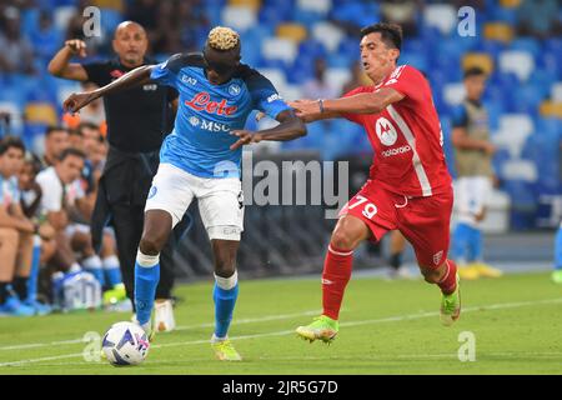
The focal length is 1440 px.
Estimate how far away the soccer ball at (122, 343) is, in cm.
943.0
